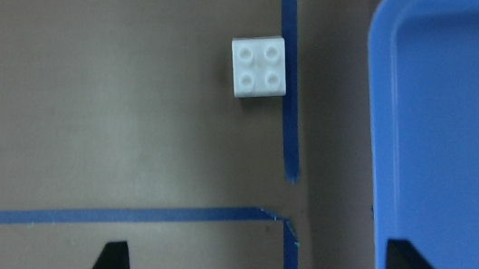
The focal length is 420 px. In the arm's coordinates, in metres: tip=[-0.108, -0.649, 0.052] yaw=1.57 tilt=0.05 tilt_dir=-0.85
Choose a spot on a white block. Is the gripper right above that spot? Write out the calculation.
White block: at (257, 56)
Going straight down, the gripper lands at: (252, 155)
Error right in the image ≈ 0.003 m
Error up in the image ≈ 0.067 m
Image right, in the arm's axes = (cos(yaw), sin(yaw)) = (cos(1.57), sin(1.57)) = (0.001, 1.000)
Image up, in the arm's axes = (-sin(yaw), cos(yaw)) = (-1.000, 0.001)
Move = error right * image right + error up * image up = 0.003 * (0.001, 1.000) + 0.067 * (-1.000, 0.001) = (-0.067, 0.003) m
Target = tip + move = (-0.108, -0.649) + (-0.067, 0.003) = (-0.175, -0.646) m
Length of the move = sqrt((-0.067)^2 + 0.003^2) = 0.067 m
Lined up (within 0.02 m)? 0.067 >= 0.02, so no
